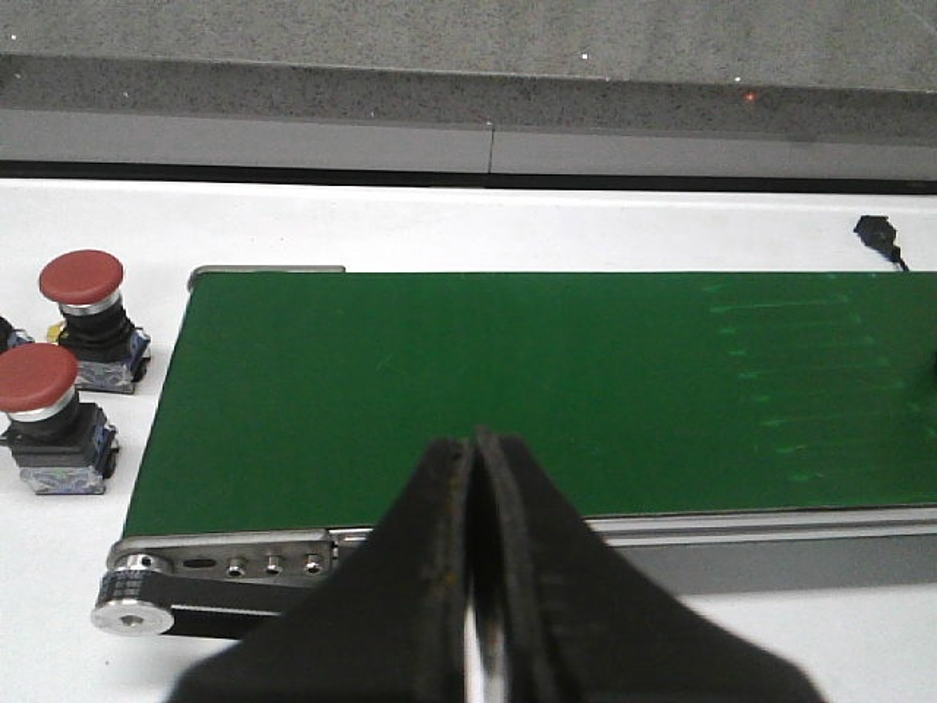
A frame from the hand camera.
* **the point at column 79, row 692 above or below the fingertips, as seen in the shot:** below
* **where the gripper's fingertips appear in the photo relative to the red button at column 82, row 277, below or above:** below
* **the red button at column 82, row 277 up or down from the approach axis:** down
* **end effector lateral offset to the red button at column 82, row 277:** 18.7 cm left
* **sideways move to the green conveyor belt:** 9.6 cm right
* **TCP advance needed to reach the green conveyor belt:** 21.1 cm
